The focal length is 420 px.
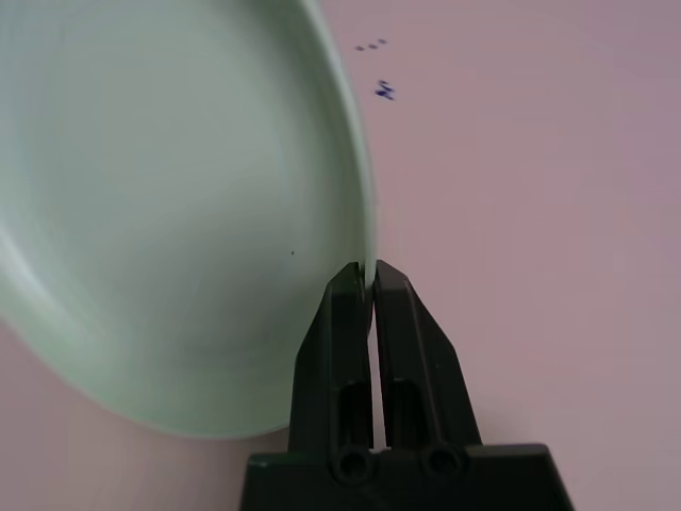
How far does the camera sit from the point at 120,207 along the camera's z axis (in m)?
0.16

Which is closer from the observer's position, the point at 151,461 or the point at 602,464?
the point at 602,464

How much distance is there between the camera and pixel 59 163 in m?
0.15

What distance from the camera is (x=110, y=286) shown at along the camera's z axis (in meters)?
0.17

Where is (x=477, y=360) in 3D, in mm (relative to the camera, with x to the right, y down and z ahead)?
(50, 38, 149)

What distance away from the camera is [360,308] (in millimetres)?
103

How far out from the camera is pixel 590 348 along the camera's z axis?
0.461 ft

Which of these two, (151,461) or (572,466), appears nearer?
(572,466)

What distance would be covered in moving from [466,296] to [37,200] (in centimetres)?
16.9

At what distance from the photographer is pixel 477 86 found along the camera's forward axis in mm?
171

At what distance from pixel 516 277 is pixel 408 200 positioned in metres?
0.05

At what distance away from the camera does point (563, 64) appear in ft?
0.54

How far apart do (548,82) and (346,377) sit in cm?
14.8

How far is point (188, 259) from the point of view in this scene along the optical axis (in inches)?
6.07

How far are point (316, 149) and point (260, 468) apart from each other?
0.10 metres

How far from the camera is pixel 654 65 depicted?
0.16 m

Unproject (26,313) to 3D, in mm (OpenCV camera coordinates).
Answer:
(-125, 24, 166)

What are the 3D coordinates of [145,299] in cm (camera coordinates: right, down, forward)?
(-7.5, 1.8, 16.3)

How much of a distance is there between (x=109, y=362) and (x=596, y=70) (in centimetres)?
22.7

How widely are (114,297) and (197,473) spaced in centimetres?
7.8

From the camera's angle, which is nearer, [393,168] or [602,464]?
[602,464]
